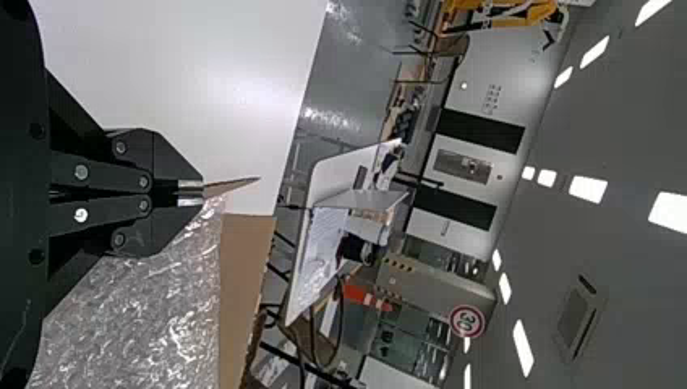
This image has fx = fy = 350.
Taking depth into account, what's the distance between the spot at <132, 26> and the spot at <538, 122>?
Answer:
10355 millimeters
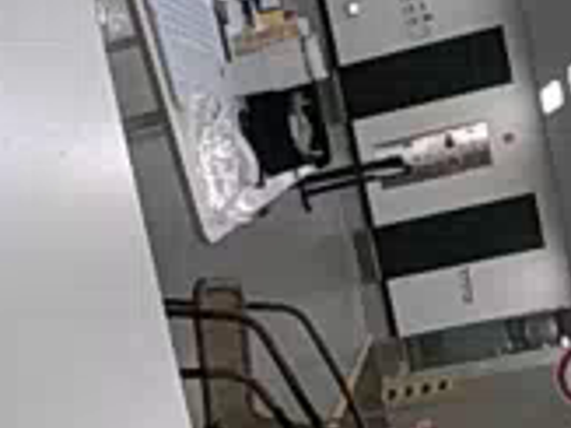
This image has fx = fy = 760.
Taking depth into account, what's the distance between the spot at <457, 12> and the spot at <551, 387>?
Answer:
5123 millimeters
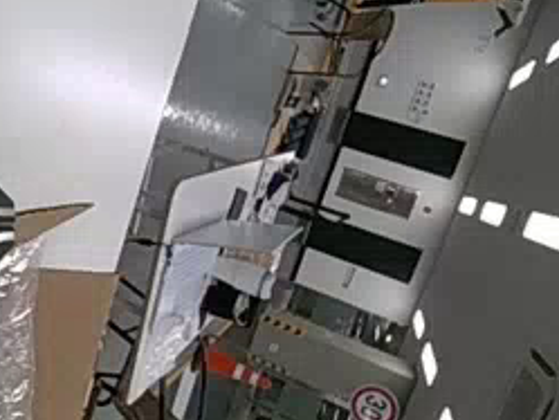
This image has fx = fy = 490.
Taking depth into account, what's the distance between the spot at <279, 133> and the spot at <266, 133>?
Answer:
285 millimeters
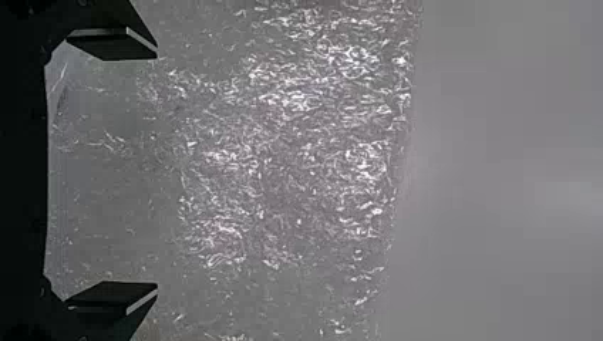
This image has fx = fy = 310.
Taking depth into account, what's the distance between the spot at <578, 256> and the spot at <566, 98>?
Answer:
122 millimeters
